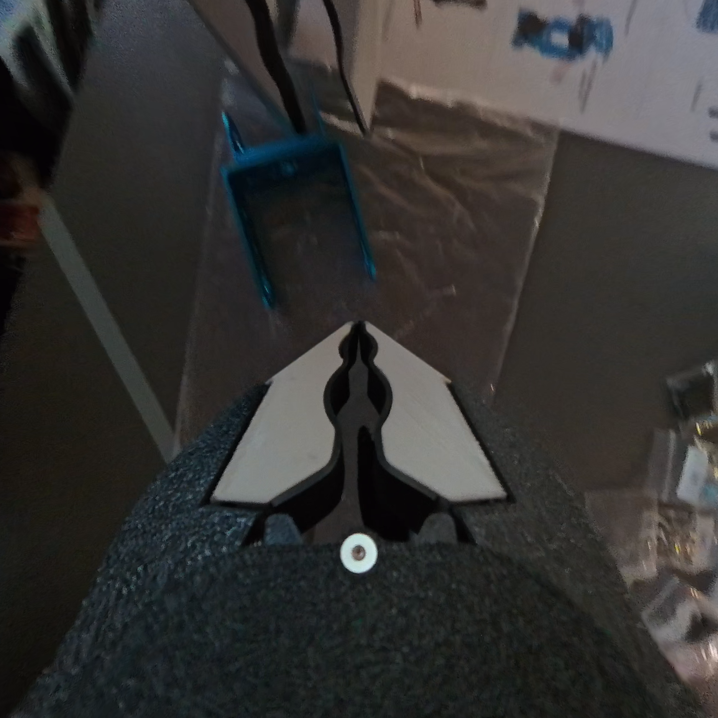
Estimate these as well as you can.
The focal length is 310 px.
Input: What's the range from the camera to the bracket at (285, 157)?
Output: Approx. 14.0 cm.
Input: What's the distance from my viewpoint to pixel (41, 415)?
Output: Approx. 17.4 cm.
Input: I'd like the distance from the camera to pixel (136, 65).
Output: Approx. 15.6 cm.
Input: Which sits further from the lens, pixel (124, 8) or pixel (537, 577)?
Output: Pixel (124, 8).
